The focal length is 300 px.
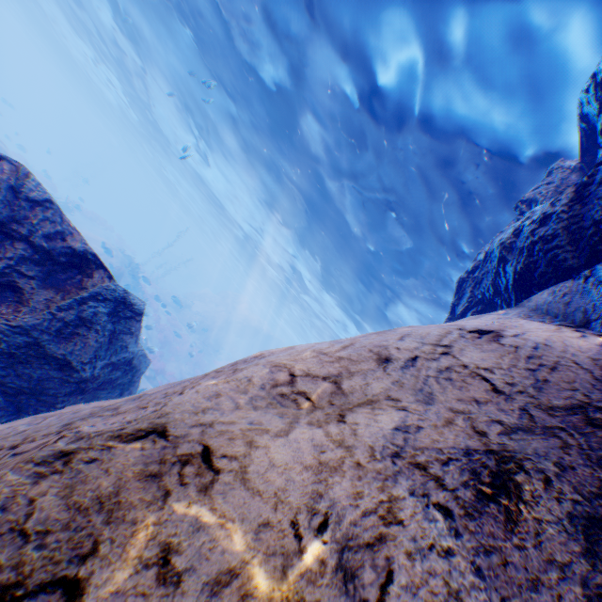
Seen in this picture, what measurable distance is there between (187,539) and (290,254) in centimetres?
2252

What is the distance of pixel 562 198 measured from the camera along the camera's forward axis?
3.06m

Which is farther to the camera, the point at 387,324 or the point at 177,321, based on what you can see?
the point at 177,321

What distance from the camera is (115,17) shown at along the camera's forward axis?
1706 centimetres

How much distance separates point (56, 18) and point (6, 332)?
132ft

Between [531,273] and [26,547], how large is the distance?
4.22 meters

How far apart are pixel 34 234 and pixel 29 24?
63021mm

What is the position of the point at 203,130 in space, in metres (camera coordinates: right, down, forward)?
(-6.08, -10.66, 18.80)

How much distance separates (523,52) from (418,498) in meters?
7.05

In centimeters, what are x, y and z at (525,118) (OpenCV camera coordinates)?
(421, -343, 564)

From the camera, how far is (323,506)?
3.63ft

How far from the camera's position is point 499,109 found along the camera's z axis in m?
5.86

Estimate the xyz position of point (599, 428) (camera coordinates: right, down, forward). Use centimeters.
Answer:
(160, 68, 161)

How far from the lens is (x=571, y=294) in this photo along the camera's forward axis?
262 centimetres

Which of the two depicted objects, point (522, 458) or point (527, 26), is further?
point (527, 26)

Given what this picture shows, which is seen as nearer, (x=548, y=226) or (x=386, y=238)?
(x=548, y=226)

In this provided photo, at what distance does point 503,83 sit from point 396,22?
8.38ft

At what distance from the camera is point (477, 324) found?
2.66 metres

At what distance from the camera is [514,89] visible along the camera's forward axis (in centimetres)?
547

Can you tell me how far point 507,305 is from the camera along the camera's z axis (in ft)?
12.6

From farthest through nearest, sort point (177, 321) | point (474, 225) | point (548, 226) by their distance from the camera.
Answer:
point (177, 321) → point (474, 225) → point (548, 226)

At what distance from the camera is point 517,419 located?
1.63 m

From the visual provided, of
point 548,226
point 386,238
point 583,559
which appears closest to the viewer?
point 583,559
